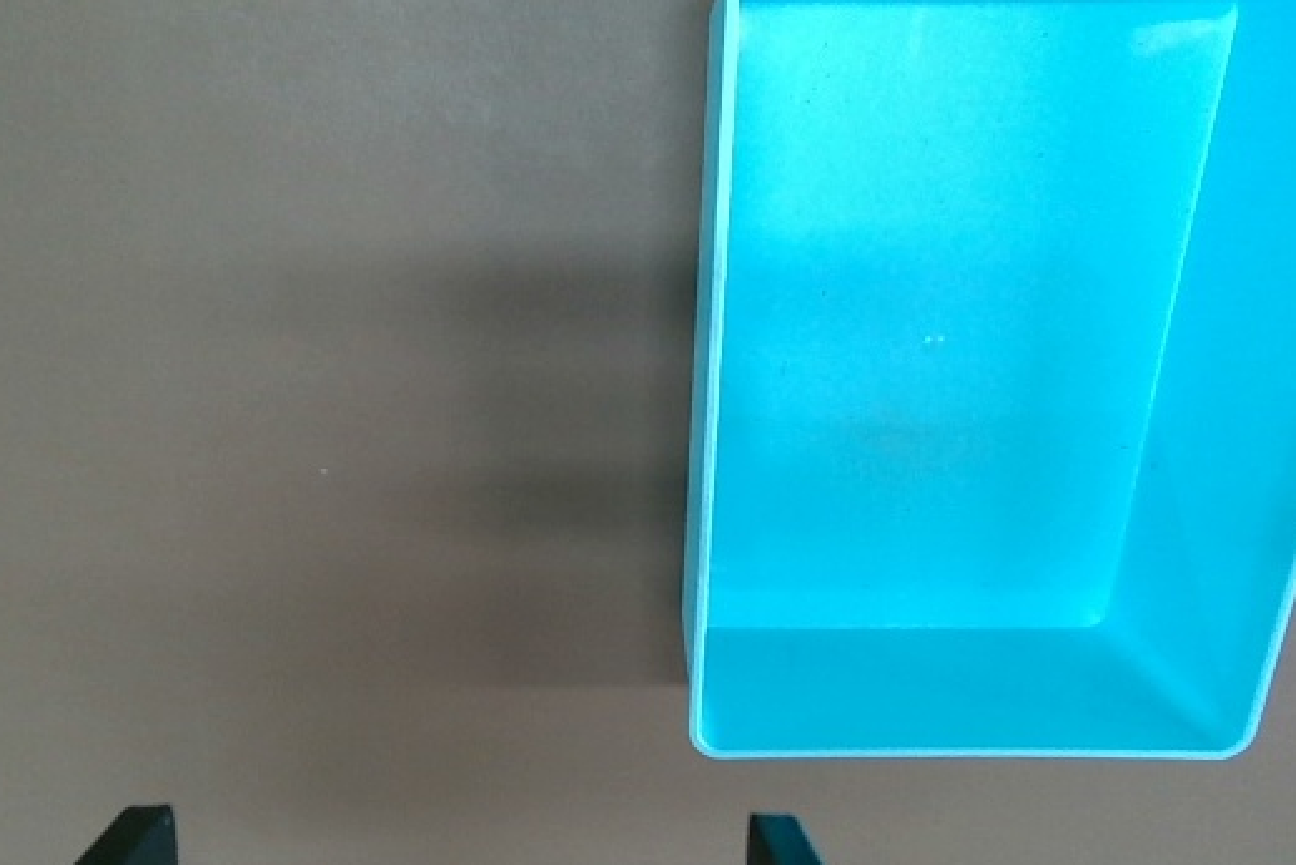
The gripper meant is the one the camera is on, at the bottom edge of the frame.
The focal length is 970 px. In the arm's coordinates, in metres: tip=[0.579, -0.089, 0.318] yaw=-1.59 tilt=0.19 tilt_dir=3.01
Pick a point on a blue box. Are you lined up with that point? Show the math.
Blue box: at (1011, 437)
Where the gripper would land: (519, 407)
Error right in the image ≈ 0.240 m
Error up in the image ≈ -0.016 m
Image right, in the arm's axes = (cos(yaw), sin(yaw)) = (cos(-1.59), sin(-1.59)) = (-0.019, -1.000)
Image up, in the arm's axes = (-sin(yaw), cos(yaw)) = (1.000, -0.019)
Move = error right × image right + error up × image up = 0.240 × (-0.019, -1.000) + (-0.016) × (1.000, -0.019) = (-0.021, -0.240) m
New position = tip + move = (0.579, -0.089) + (-0.021, -0.240) = (0.558, -0.329) m
Distance to move = √((-0.021)² + (-0.240)²) = 0.241 m
Lined up (within 0.02 m)? 0.241 ≥ 0.02, so no
